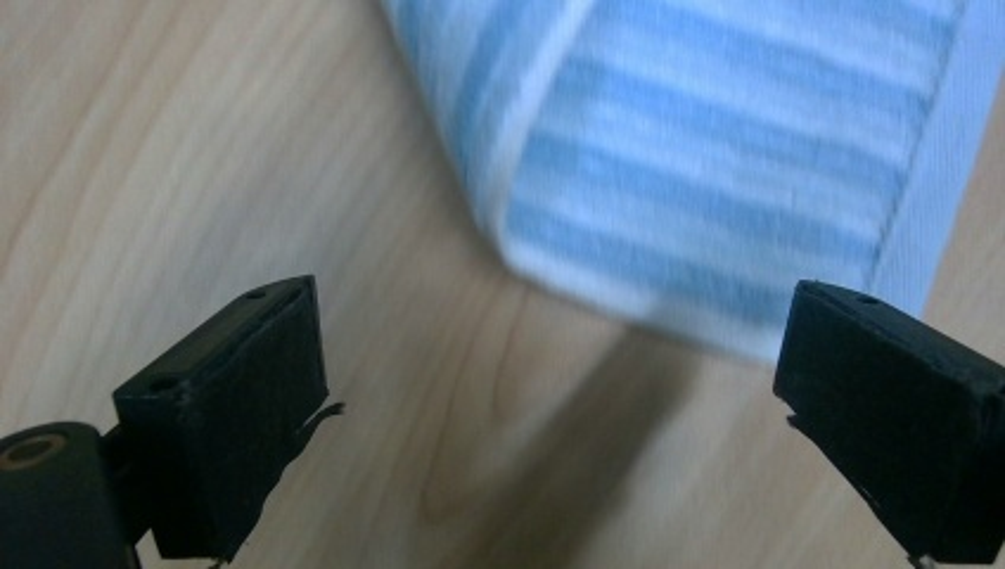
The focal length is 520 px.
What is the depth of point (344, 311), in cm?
12.5
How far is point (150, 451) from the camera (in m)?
0.06
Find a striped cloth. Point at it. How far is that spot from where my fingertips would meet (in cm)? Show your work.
Where the fingertips would meet: pixel (546, 319), depth ≈ 11.4 cm
Striped cloth: pixel (709, 155), depth ≈ 12.5 cm
Ahead = object depth - fingertip depth = 12.5 - 11.4 = 1.1 cm
Right of the fingertips ≈ 4.1 cm
Down from the fingertips ≈ -3.9 cm
Distance = sqrt(ahead^2 + right^2 + down^2) = sqrt(1.1^2 + 4.1^2 + (-3.9)^2) = 5.8 cm
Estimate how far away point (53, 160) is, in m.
0.12
